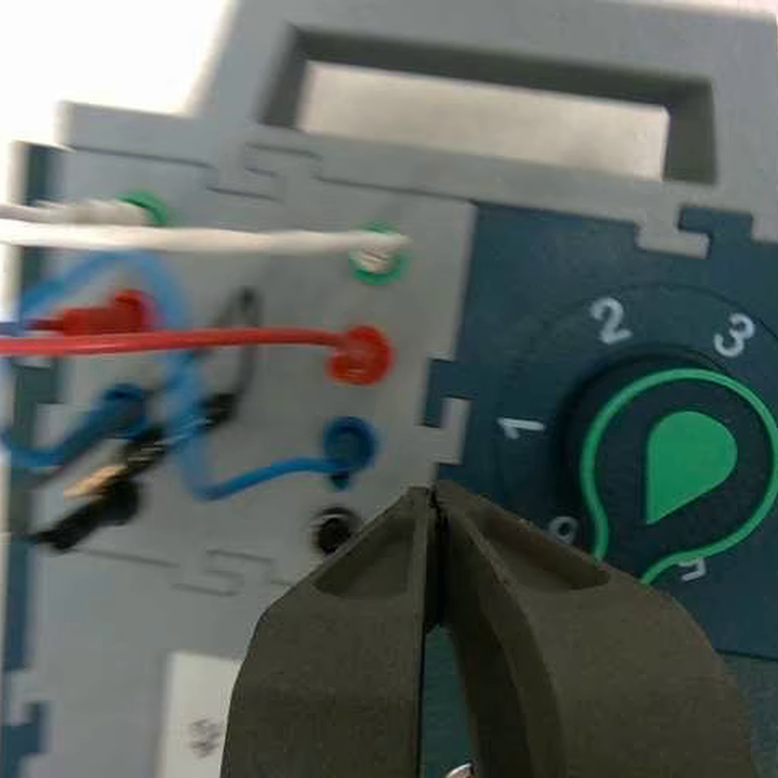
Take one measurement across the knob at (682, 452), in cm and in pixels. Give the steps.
Actual span ≈ 4.3 cm
Edges: (576, 492), (774, 419)
Span in the image = √((774 - 576)² + (492 - 419)²) = 211 px
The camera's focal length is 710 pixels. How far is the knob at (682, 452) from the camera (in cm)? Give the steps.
Depth = focal length · actual span / span in the image = 710 · 4.3 / 211 = 14.5 cm
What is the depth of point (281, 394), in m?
0.170
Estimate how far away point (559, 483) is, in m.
0.170
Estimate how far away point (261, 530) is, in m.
0.177
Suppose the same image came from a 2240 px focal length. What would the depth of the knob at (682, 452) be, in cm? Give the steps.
Depth = focal length · actual span / span in the image = 2240 · 4.3 / 211 = 45.6 cm
